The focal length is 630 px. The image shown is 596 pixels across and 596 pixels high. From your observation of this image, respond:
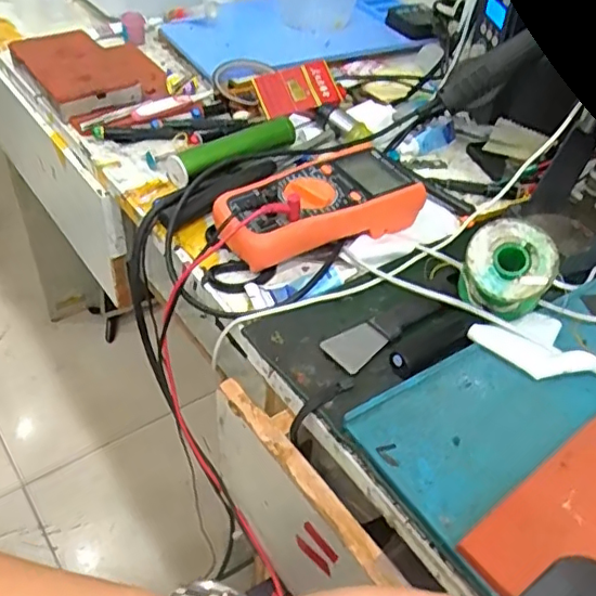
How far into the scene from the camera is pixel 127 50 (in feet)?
2.840

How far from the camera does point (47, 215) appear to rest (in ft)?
4.000

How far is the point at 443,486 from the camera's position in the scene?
0.388 m

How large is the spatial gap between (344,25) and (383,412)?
690mm

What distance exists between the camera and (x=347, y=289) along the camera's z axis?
51.6cm

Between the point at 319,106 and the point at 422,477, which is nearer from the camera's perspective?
the point at 422,477

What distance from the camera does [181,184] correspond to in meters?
0.624

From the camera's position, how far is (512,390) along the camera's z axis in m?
0.448

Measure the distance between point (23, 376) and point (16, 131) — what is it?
25.66 inches

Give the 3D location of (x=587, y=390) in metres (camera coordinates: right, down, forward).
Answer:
(0.206, 0.066, 0.446)

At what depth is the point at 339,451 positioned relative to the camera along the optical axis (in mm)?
421

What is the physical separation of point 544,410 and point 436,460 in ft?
0.301

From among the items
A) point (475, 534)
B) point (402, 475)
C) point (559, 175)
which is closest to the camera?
point (475, 534)

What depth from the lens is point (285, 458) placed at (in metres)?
0.434

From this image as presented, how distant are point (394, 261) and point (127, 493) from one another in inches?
36.55

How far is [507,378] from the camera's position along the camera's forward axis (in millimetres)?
455

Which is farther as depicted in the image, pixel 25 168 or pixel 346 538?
pixel 25 168

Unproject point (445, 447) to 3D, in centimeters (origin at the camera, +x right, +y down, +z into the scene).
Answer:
(9.6, 9.7, 40.9)

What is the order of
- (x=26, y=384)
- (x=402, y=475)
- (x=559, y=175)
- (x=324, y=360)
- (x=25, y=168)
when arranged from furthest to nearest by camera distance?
(x=26, y=384), (x=25, y=168), (x=559, y=175), (x=324, y=360), (x=402, y=475)

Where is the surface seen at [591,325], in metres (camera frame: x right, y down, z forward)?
(0.233, 0.022, 0.500)

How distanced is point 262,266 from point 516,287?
7.91 inches

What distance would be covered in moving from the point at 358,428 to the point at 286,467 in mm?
60

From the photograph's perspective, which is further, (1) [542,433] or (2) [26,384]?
(2) [26,384]
